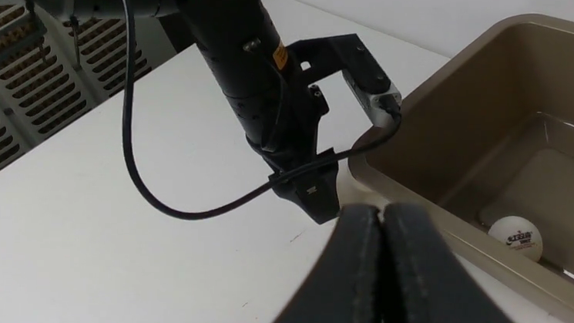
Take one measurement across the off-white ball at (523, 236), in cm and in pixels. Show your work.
Actual size ≈ 3.9 cm
Edges: (496, 221), (543, 247)
Apparent size = √((543 − 496)² + (247 − 221)²) = 54 px
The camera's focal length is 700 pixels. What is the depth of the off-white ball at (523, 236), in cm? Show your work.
Depth = focal length × actual size ÷ apparent size = 700 × 3.9 ÷ 54 = 50.6 cm
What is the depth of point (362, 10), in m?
0.868
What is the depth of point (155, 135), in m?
0.803
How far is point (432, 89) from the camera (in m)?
0.591
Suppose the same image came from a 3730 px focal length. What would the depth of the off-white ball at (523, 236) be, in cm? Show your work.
Depth = focal length × actual size ÷ apparent size = 3730 × 3.9 ÷ 54 = 269.4 cm
